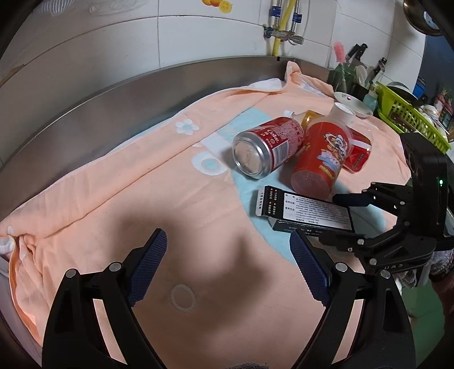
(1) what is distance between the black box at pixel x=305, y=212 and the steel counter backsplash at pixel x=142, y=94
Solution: About 11.8 in.
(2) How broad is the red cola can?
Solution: About 2.3 in.
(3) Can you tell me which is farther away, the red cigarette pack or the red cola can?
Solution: The red cigarette pack.
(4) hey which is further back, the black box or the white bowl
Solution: The white bowl.
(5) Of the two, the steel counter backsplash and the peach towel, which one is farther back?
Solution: The steel counter backsplash.
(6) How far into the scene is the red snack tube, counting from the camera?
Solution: About 7.6 in.
